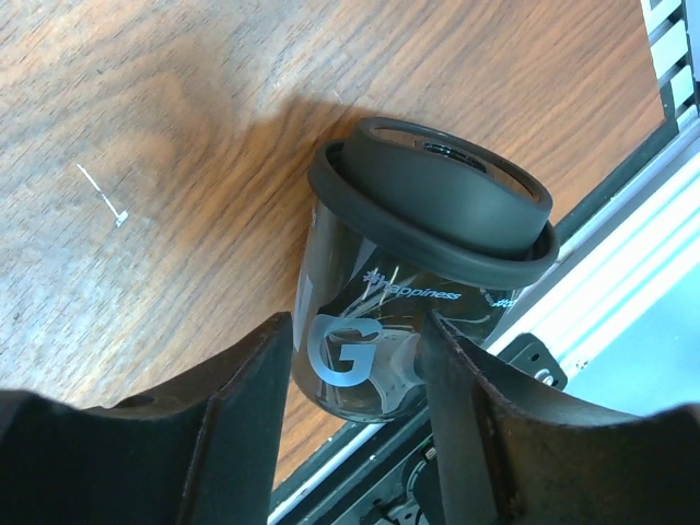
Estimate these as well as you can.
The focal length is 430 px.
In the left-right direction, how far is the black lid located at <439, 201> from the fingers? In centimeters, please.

Around 2.5 cm to the right.

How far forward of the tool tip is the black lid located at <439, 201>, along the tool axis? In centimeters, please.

Roughly 1.5 cm ahead of the tips.

